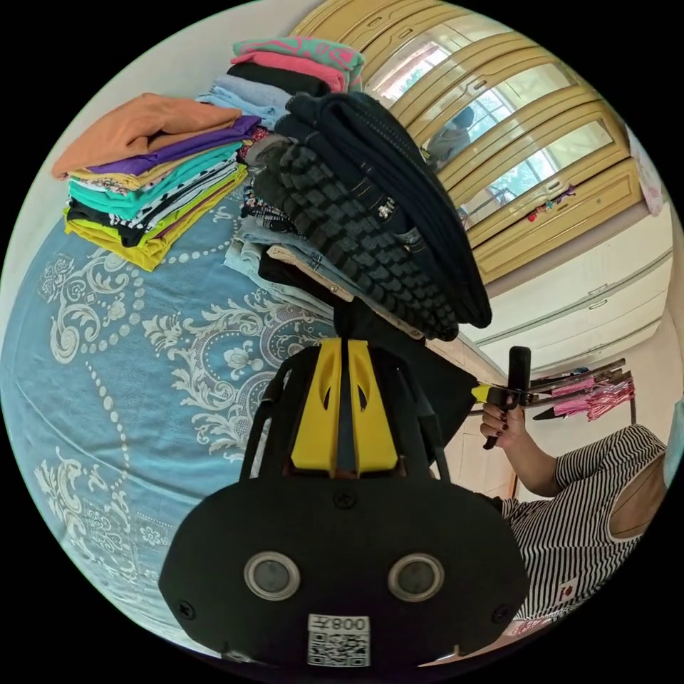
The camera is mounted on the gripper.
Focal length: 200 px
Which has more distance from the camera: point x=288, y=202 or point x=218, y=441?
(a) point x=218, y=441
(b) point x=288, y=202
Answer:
(a) point x=218, y=441
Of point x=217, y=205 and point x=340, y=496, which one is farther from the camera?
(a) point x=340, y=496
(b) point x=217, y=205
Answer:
(b) point x=217, y=205
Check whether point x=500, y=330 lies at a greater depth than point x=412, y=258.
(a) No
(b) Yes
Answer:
(b) Yes
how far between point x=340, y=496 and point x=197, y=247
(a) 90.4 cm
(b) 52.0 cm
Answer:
(b) 52.0 cm
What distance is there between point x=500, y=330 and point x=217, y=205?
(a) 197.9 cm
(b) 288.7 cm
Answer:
(b) 288.7 cm
